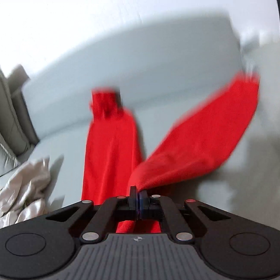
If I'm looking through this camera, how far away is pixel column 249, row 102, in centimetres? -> 32.7 centimetres
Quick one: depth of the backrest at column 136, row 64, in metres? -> 0.464 metres
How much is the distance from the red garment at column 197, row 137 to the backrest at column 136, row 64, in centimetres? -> 30.5 centimetres
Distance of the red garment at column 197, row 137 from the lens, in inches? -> 12.4 inches
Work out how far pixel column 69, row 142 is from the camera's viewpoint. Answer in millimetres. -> 499 millimetres
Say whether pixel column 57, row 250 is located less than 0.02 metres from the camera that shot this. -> no
